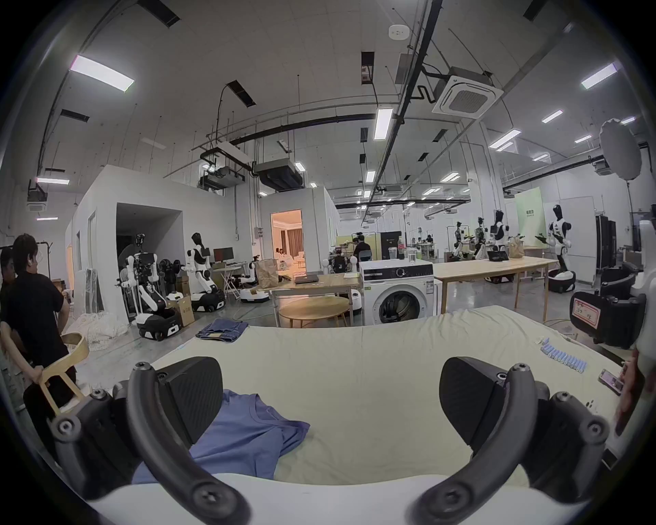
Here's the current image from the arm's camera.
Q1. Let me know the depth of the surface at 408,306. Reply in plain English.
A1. Estimated at 1.56 m.

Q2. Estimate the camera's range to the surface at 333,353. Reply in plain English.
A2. I'd say 0.81 m.

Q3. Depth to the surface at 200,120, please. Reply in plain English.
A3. 3.87 m.

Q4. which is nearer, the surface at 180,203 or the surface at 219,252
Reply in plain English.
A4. The surface at 180,203 is the nearer one.

